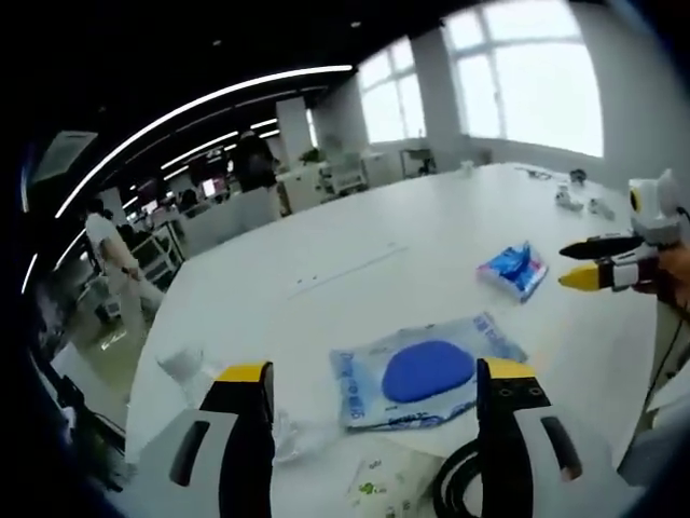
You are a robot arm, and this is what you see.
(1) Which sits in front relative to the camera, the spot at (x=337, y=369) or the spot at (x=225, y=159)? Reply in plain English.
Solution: the spot at (x=337, y=369)
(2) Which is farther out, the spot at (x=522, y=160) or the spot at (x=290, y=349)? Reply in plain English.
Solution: the spot at (x=522, y=160)
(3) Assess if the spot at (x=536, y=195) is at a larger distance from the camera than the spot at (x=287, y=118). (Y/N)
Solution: N
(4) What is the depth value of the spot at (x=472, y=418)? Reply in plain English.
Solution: Estimated at 184mm.
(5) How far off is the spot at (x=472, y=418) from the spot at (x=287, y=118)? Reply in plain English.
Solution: About 5939mm, straight-line.
